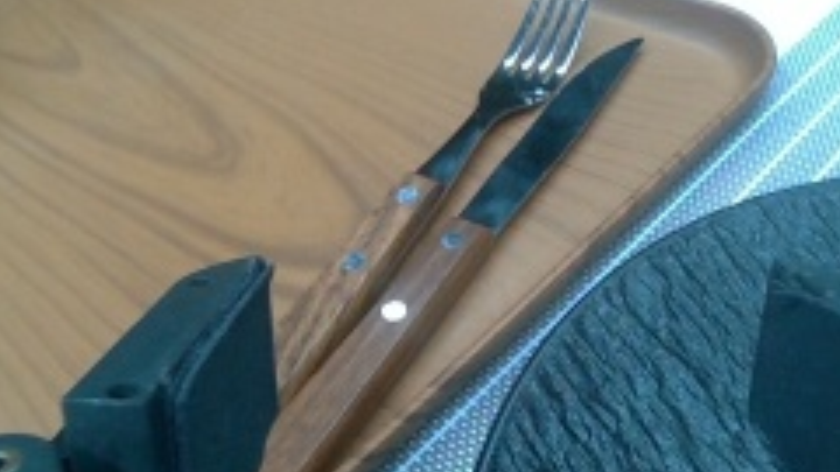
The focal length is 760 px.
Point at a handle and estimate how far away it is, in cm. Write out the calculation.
Location: (334, 403)
Endpoints: (329, 361), (379, 399)
Size in pixels = sqrt((379 - 329)^2 + (399 - 361)^2) = 63 px
Real size ≈ 1.4 cm
Depth = focal length * real size / size in pixels = 760 * 1.4 / 63 = 16.9 cm
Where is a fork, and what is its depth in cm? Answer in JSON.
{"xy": [533, 64], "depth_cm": 25.5}
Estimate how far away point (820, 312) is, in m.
0.09
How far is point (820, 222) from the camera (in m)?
0.17
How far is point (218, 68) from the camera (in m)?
0.29
